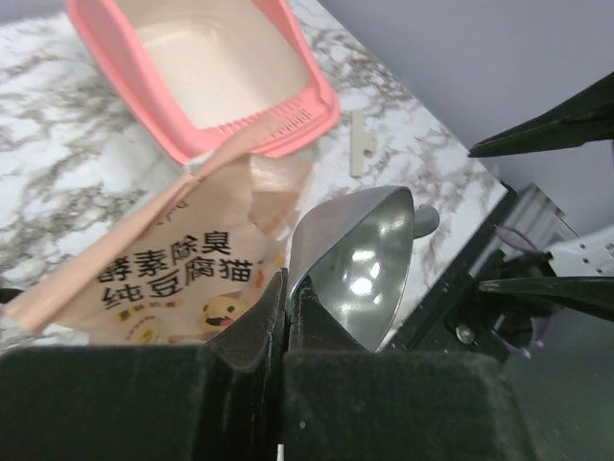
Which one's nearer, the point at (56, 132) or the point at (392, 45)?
Going with the point at (56, 132).
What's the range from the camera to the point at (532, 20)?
Looks like 0.616 m.
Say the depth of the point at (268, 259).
Roughly 0.335 m from the viewpoint.
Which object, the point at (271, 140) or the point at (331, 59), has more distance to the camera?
The farther one is the point at (331, 59).
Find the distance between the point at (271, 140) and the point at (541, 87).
That's roughly 0.515 m.
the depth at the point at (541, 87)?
Roughly 0.662 m.
